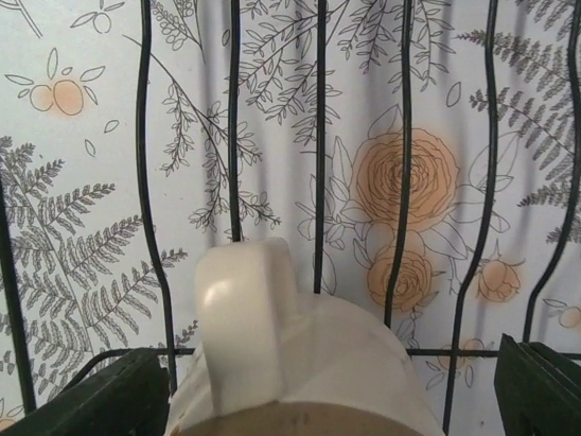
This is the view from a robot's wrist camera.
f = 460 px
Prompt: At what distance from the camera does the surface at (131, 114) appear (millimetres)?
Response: I'd say 174 mm.

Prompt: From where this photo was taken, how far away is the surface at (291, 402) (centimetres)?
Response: Somewhere near 9.9 cm.

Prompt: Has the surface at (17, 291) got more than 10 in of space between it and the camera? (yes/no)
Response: no

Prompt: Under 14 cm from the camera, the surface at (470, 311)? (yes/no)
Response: no

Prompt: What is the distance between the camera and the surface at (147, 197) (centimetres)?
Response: It's 18.2 cm away.

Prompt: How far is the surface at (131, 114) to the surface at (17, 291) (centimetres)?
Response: Roughly 9.1 cm in a straight line.

